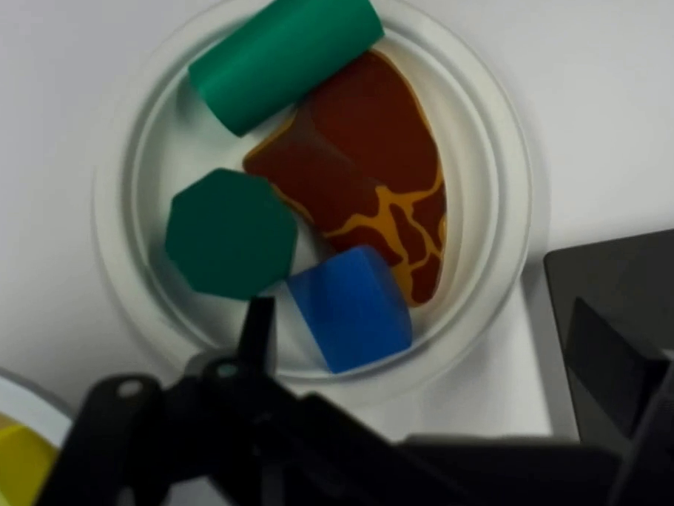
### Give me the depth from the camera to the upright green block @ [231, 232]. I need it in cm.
16.3

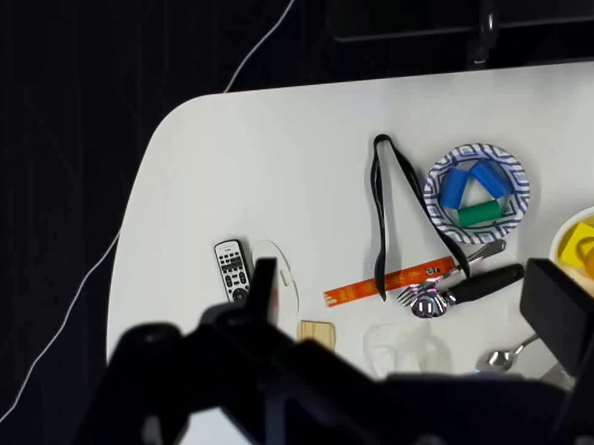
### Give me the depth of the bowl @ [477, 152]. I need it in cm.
65.9

